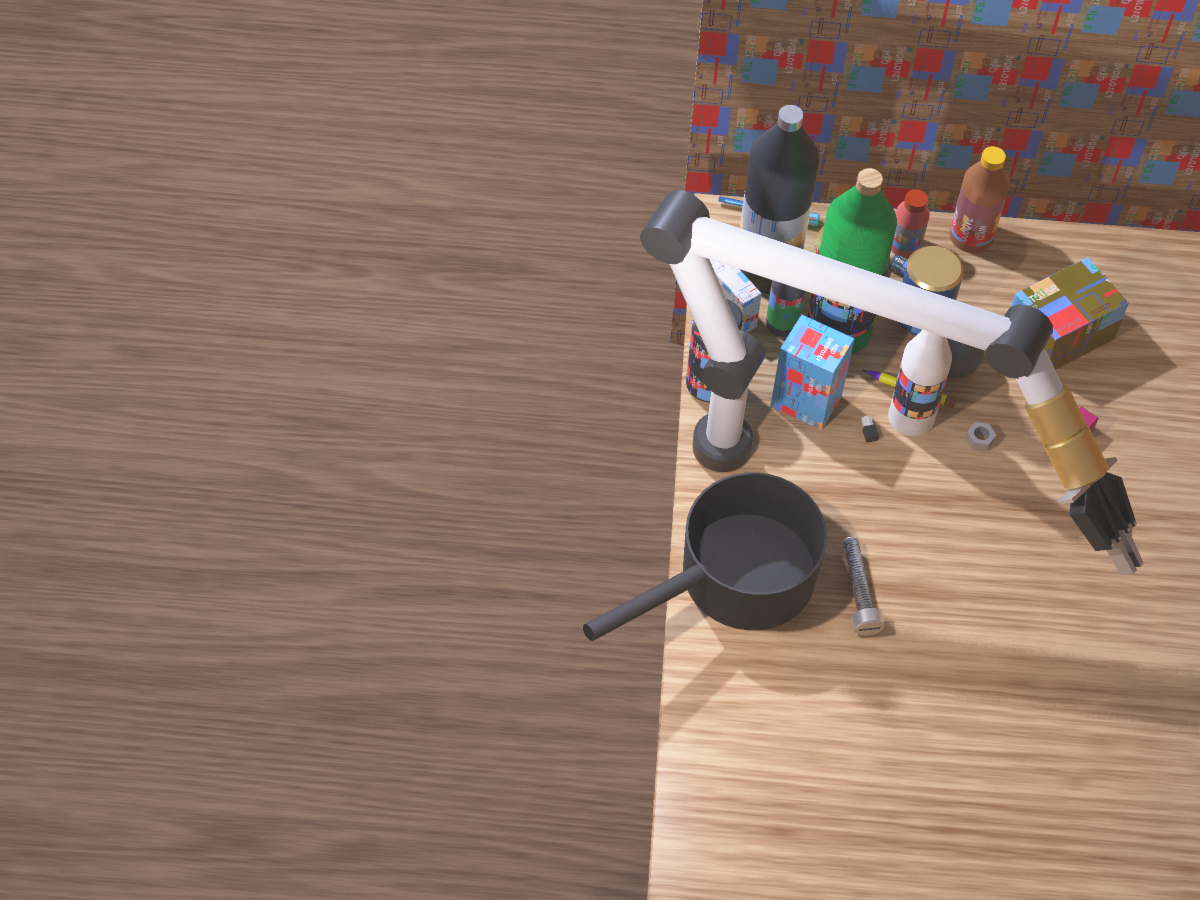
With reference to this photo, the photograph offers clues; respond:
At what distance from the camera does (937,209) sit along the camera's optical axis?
10.794 feet

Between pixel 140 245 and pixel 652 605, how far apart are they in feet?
5.15

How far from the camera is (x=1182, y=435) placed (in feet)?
9.14

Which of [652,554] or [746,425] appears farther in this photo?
[652,554]

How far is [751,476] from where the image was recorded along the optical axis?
2626 millimetres

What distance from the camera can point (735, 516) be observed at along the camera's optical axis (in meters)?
2.69

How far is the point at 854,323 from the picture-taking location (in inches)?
109.37

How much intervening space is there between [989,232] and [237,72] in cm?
162.1

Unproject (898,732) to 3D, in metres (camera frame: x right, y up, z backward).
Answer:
(0.353, -0.334, -2.547)

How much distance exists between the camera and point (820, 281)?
2424 millimetres

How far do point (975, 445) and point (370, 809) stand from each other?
3.482 feet

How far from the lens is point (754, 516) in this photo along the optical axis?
269.6 centimetres

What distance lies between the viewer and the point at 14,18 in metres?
3.99

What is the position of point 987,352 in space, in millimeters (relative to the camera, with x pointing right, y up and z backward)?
(439, 110, -2439)

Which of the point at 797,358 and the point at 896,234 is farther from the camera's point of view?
the point at 896,234

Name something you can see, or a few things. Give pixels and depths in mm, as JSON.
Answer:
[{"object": "bolt", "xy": [865, 612], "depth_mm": 2590}]

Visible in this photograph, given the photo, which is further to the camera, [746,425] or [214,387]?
[214,387]

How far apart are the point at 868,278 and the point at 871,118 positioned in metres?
0.76
